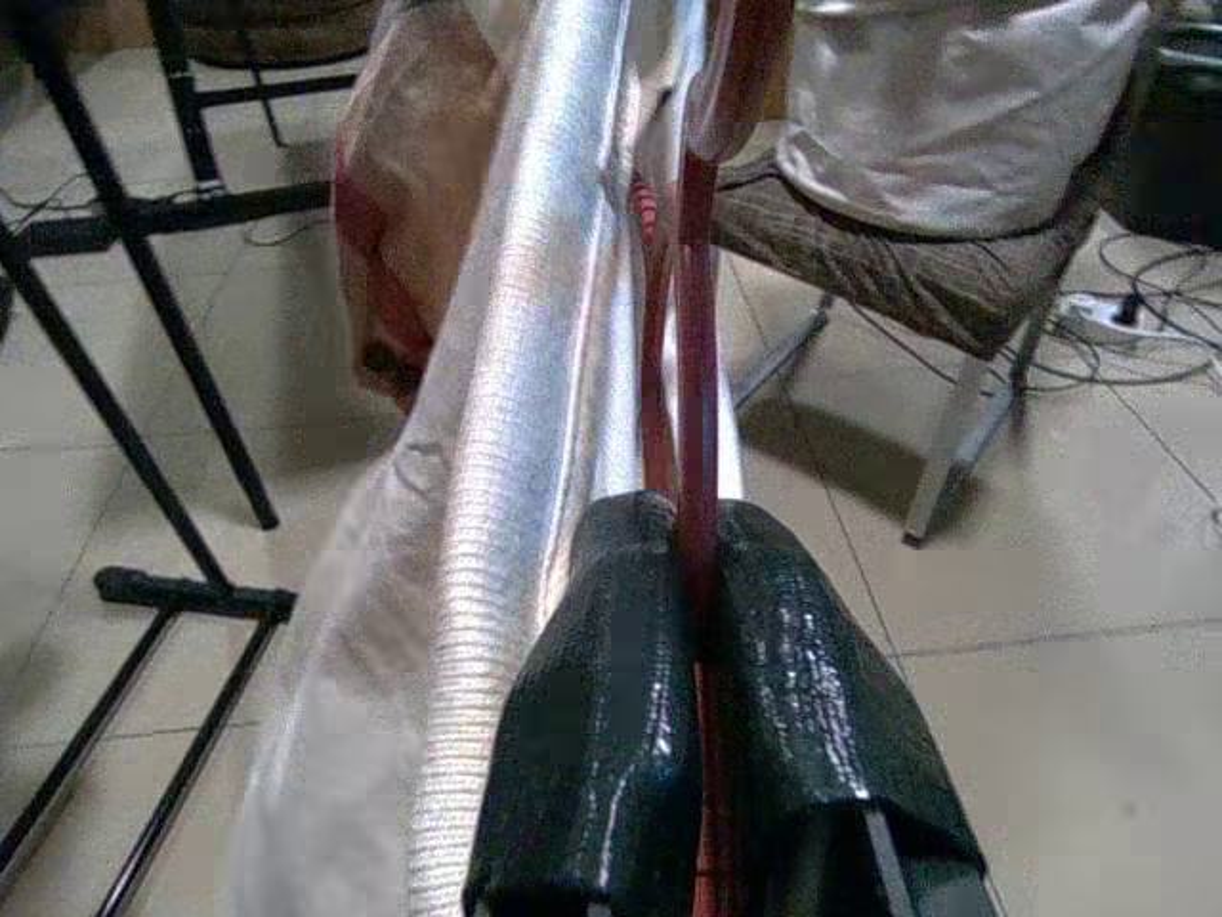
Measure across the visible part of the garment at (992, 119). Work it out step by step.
Real size ~ 32.8 cm
Opposite edges: (789, 119), (1108, 119)
Size in the image = 1108 - 789 = 319 px
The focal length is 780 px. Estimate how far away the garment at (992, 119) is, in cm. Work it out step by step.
Depth = focal length * real size / size in the image = 780 * 32.8 / 319 = 80.2 cm
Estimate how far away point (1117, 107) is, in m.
0.80
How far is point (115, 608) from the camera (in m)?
0.96
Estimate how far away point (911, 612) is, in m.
0.97
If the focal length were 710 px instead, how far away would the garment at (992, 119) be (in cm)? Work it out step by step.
Depth = focal length * real size / size in the image = 710 * 32.8 / 319 = 73.0 cm
